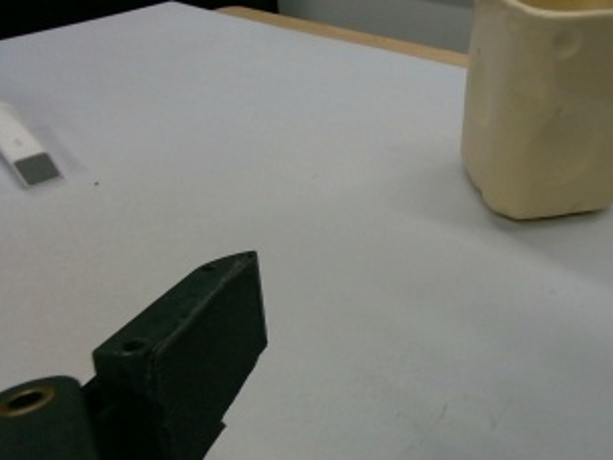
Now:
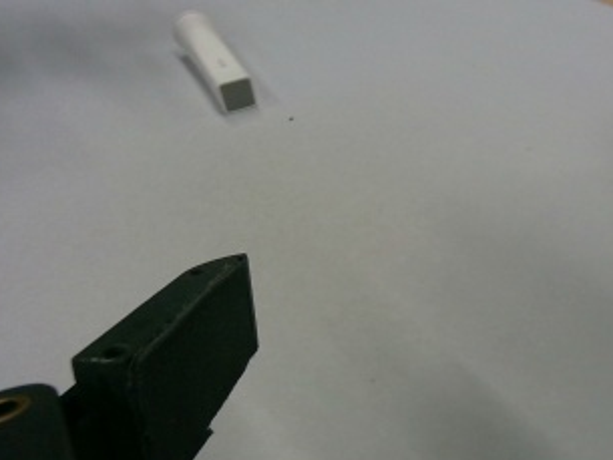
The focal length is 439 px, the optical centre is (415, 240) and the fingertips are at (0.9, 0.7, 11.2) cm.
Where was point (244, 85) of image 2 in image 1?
[42, 159]
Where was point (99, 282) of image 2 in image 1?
out of view
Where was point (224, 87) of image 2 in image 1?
[18, 163]
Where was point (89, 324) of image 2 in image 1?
out of view
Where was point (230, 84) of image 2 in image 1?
[25, 160]
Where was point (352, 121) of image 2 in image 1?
[156, 177]
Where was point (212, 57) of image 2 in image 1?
[8, 138]
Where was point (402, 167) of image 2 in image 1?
[198, 208]
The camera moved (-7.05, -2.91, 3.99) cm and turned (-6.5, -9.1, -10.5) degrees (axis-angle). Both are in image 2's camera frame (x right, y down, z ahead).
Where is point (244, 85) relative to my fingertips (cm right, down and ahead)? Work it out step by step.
Same point in image 1: (42, 159)
Lens distortion: small
Without the rotation = (42, 159) rotated by (6.5, 9.1, 10.5) degrees = (161, 62)
Disparity in x = 161 − 244 = -83 px
Pixels from centre = 161 − 415 = -254 px
Depth = (focal length × move right − pixels from centre × move ahead) ÷ disparity = (439 × (-7.05) − (-254) × 3.99) ÷ (-83) = (-3094.95 − (-1013.46)) ÷ (-83) = -2081.49 ÷ (-83) = 25.1 cm
Right of the camera ≈ -9.9 cm
Down from the camera ≈ -9.0 cm
From the fingertips = (right, down, depth) − fingertips = (-9.9, -9.0, 25.1) − (0.9, 0.7, 11.2) = (-10.8, -9.7, 13.9) cm
Between the fingers? no
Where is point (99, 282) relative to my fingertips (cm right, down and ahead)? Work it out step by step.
Same point in image 1: out of view, so can't triangulate
Estimated depth ≈ 17.2 cm
Right of the camera = (x − centre x) × depth ÷ focal length = (99 − 415) × 17.2 ÷ 439 = -12.4 cm
Down from the camera = (y − centre y) × depth ÷ focal length = (282 − 240) × 17.2 ÷ 439 = 1.6 cm
From the fingertips = (right, down, depth) − fingertips = (-12.4, 1.6, 17.2) − (0.9, 0.7, 11.2) = (-13.3, 0.9, 6.0) cm
Between the fingers? no
